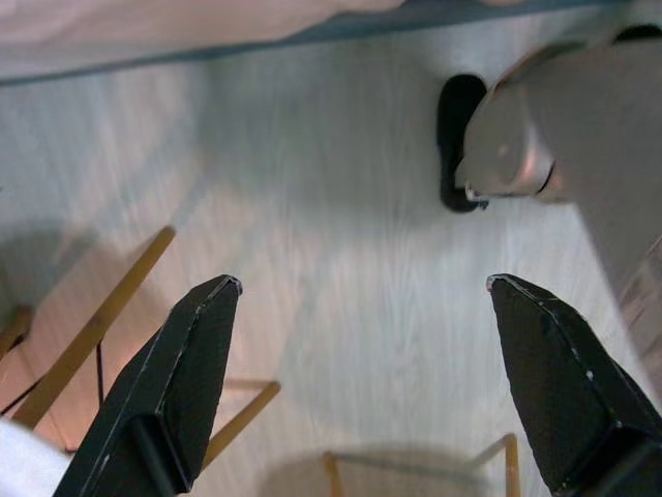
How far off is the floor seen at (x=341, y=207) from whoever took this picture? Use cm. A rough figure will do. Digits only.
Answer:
62
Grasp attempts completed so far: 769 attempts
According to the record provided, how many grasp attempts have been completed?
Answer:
769 attempts
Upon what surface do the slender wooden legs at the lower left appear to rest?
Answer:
On the pale floor
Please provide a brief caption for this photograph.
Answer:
Gripper view of a pale floor
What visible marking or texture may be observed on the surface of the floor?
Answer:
The floor bears a faint, streaky grain resembling that of wood.
